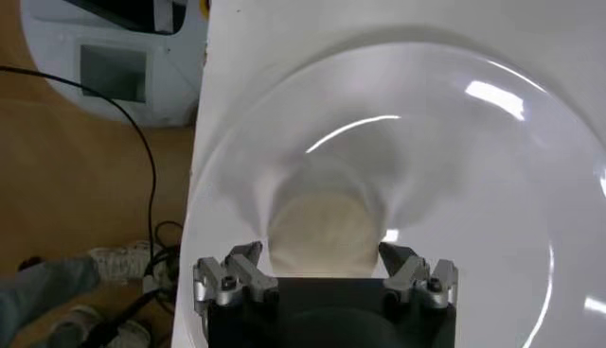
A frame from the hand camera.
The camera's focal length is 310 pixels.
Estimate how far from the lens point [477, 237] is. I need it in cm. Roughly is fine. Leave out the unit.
24

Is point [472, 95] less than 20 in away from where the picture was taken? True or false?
True

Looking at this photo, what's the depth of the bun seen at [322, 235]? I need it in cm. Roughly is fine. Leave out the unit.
22

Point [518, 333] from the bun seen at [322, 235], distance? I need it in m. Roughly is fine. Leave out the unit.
0.17

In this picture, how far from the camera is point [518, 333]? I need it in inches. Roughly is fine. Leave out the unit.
9

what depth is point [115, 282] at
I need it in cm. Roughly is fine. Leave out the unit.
94

